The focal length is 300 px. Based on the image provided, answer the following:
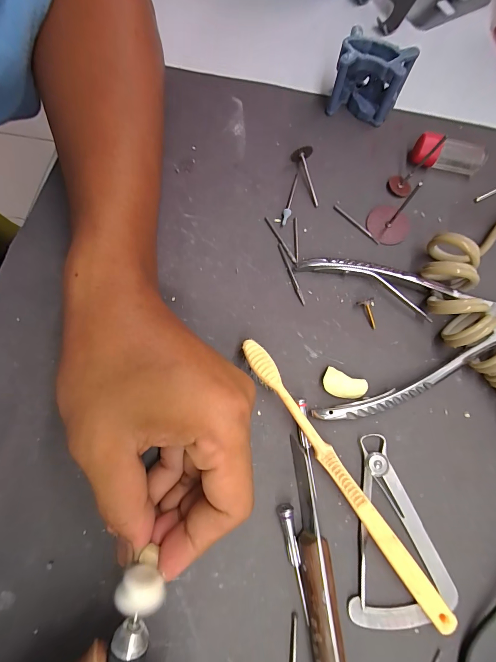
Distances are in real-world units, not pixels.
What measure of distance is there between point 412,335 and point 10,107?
319mm

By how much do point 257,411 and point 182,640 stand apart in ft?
0.415

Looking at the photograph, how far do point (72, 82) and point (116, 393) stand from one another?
0.180 metres

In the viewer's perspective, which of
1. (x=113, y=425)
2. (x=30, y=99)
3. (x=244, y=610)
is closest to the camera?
(x=113, y=425)

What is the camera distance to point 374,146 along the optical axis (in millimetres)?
248

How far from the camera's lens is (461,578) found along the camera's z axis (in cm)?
17.1

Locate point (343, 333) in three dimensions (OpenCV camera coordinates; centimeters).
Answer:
(6.4, 0.2, 20.1)

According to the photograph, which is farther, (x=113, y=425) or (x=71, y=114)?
(x=71, y=114)

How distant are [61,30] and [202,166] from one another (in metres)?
0.106

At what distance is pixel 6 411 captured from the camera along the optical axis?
197mm

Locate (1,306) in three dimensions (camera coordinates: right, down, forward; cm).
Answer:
(-17.6, -1.8, 21.4)

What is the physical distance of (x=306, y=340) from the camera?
0.655 feet

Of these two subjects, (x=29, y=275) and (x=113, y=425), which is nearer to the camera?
(x=113, y=425)

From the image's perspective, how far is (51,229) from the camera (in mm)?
218

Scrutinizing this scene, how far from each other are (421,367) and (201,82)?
30.2 centimetres

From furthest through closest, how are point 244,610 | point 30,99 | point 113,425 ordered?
1. point 30,99
2. point 244,610
3. point 113,425

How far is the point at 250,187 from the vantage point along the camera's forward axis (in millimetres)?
235

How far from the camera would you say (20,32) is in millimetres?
177

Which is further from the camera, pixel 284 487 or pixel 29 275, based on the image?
pixel 29 275

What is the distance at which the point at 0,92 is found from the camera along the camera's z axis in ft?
0.639

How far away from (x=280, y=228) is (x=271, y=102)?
0.404ft

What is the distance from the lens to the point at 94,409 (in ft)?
0.415

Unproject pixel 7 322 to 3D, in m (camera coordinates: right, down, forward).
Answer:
(-0.169, -0.006, 0.212)
